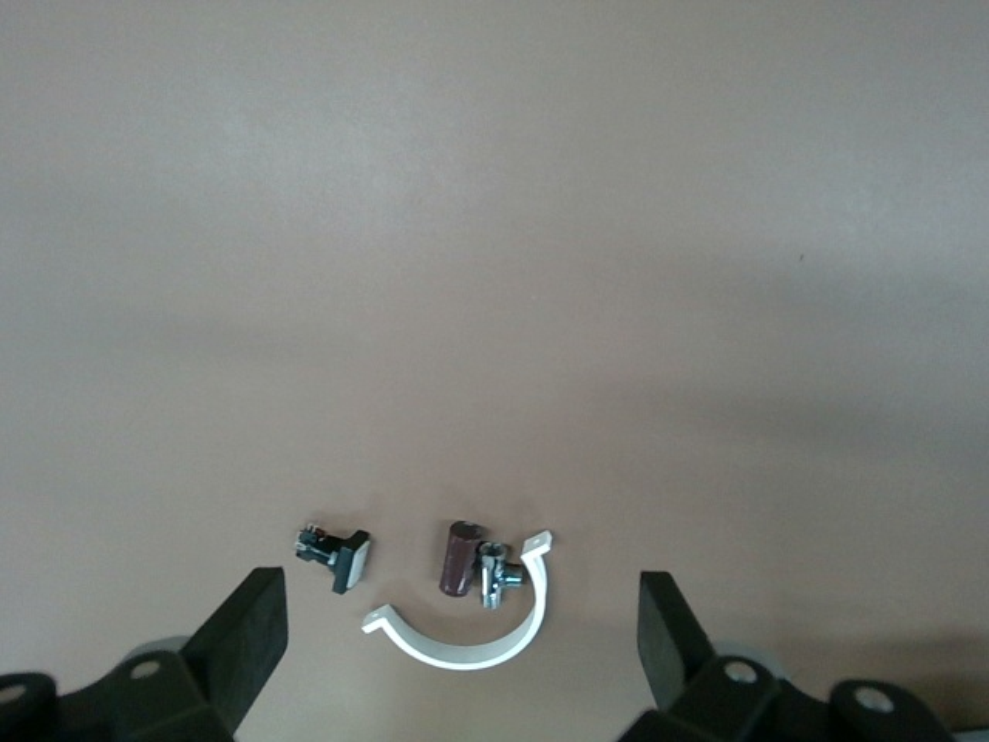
- gap fingertips the white curved clip: 0.450 m.
